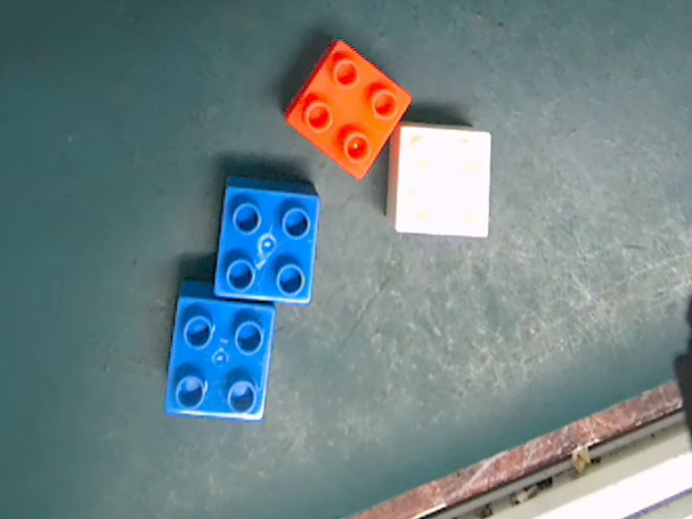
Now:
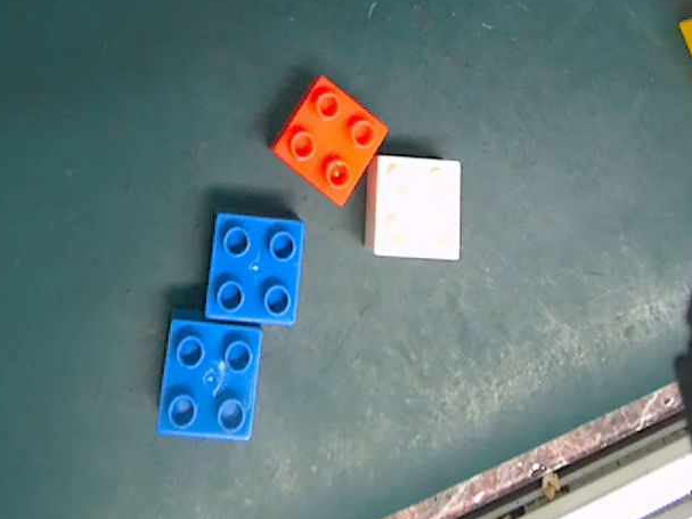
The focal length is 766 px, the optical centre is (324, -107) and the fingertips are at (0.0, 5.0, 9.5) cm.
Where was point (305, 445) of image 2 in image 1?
[321, 420]
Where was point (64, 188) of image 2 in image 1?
[66, 155]
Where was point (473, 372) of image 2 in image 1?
[501, 348]
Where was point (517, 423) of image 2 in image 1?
[546, 400]
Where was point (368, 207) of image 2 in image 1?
[390, 178]
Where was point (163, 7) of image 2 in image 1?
out of view
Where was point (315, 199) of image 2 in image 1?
[332, 168]
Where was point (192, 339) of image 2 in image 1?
[200, 318]
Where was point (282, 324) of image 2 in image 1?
[296, 302]
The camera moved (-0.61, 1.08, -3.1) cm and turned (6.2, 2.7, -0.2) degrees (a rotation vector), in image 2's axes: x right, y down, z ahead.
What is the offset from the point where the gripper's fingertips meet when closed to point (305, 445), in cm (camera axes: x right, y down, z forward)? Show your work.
Same point in image 1: (321, 420)
Lens distortion: small
With the camera's turn undone = (321, 420) rotated by (-6.2, -2.7, 0.2) degrees = (281, 553)
Disparity in y = 553 - 445 = 108 px
Pixels from centre = 553 - (-107) = 660 px
Depth = (focal length * move down - pixels from centre * move ahead) / disparity = (766 * 1.08 - 660 * (-3.1)) / 108 = (827.28 - (-2046)) / 108 = 2873.28 / 108 = 26.6 cm
Right of the camera: about -0.7 cm
Down from the camera: about 18.0 cm
From the fingertips = (right, down, depth) - fingertips = (-0.7, 18.0, 26.6) - (0.0, 5.0, 9.5) = (-0.7, 13.0, 17.1) cm
Between the fingers? no
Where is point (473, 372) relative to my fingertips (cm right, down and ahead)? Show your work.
Same point in image 1: (501, 348)
Lens distortion: small
With the camera's turn undone = (501, 348) rotated by (-6.2, -2.7, 0.2) degrees = (473, 463)
Disparity in y = 463 - 372 = 91 px
Pixels from centre = 463 - (-107) = 570 px
Depth = (focal length * move down - pixels from centre * move ahead) / disparity = (766 * 1.08 - 570 * (-3.1)) / 91 = (827.28 - (-1767)) / 91 = 2594.28 / 91 = 28.5 cm
Right of the camera: about 5.6 cm
Down from the camera: about 16.7 cm
From the fingertips = (right, down, depth) - fingertips = (5.6, 16.7, 28.5) - (0.0, 5.0, 9.5) = (5.6, 11.7, 19.0) cm
Between the fingers? no
